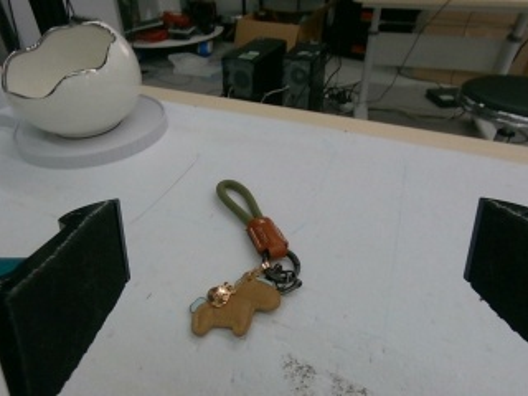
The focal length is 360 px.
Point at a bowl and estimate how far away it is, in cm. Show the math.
Pixel: (71, 78)
Opposite edges: (20, 117), (130, 48)
Span in the image = √((130 - 20)² + (117 - 48)²) = 130 px
True span ≈ 12.8 cm
Depth = focal length · true span / span in the image = 360 · 12.8 / 130 = 35.4 cm
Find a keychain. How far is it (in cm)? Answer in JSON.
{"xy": [225, 309], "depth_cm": 22.4}
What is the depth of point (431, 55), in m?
2.19
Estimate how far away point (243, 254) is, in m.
0.27
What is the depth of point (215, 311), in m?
0.22
